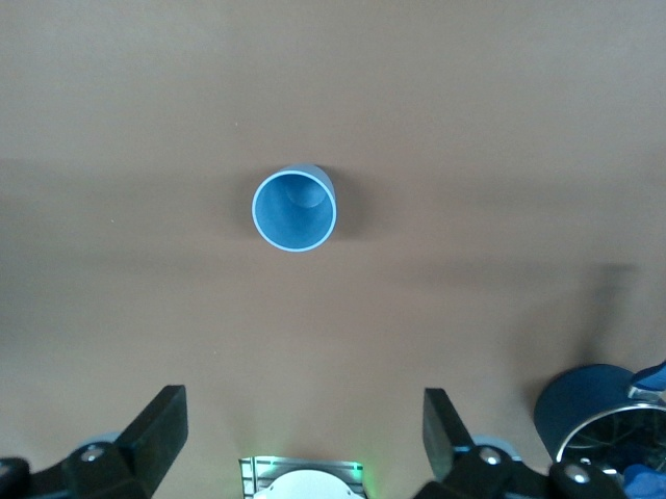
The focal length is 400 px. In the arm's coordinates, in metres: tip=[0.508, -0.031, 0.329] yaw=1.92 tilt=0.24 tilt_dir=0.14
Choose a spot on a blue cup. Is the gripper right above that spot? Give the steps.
Blue cup: at (295, 210)
Going straight down, the gripper lands at: (333, 228)
Error right in the picture ≈ -0.049 m
Error up in the picture ≈ -0.006 m, ignoring height (the point only appears above the landing spot because of the viewpoint)
Picture right, in the arm's axes = (cos(yaw), sin(yaw)) = (cos(1.92), sin(1.92)) = (-0.342, 0.940)
Picture up, in the arm's axes = (-sin(yaw), cos(yaw)) = (-0.940, -0.342)
Move = error right × picture right + error up × picture up = -0.049 × (-0.342, 0.940) + (-0.006) × (-0.940, -0.342) = (0.022, -0.044) m
Goal = tip + move = (0.508, -0.031) + (0.022, -0.044) = (0.530, -0.075) m
Length of the move = √(0.022² + (-0.044)²) = 0.049 m
Lined up (within 0.02 m)? 0.049 ≥ 0.02, so no
